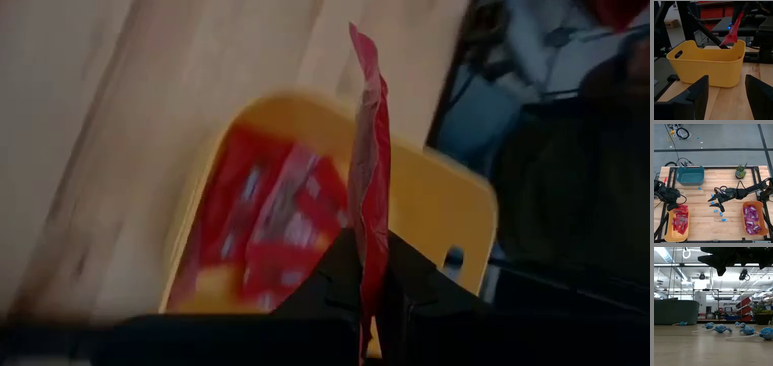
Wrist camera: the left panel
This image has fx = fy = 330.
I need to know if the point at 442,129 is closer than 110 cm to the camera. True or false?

true

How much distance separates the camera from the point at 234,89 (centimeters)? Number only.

28.3

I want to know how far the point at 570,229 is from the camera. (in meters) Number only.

0.652

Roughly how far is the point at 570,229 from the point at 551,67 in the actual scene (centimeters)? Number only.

207.9

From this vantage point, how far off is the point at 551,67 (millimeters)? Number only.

2217

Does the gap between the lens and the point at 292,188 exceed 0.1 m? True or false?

true

